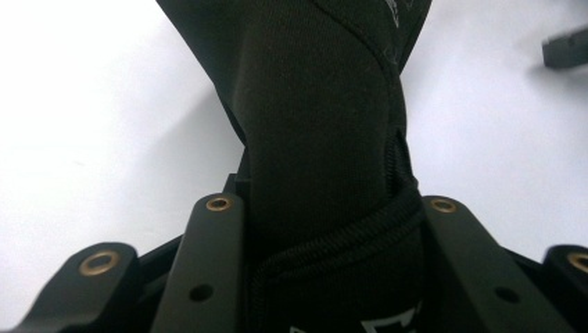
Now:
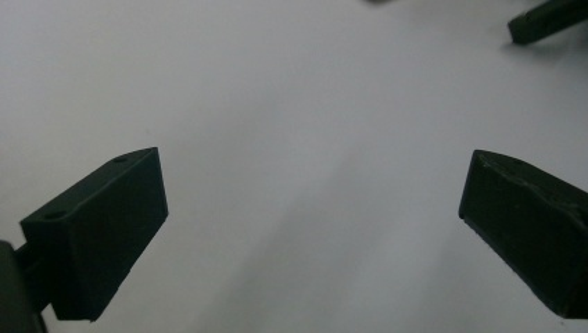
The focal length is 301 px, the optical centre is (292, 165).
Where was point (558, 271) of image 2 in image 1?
on the gripper
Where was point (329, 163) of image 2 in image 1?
hidden
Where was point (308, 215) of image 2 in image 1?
hidden
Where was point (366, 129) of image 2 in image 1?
hidden
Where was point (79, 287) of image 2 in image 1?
on the gripper
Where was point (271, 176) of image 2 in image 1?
hidden
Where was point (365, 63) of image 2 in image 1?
hidden
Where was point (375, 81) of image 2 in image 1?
hidden
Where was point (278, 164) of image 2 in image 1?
hidden
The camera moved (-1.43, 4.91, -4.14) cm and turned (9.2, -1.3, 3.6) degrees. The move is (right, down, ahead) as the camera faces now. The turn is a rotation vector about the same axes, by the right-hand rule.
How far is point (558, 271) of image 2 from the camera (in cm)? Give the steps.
In image 1: it moves with the camera, so can't triangulate
Depth: about 5.7 cm
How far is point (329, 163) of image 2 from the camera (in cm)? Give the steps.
In image 1: hidden, so can't triangulate
Depth: about 18.2 cm
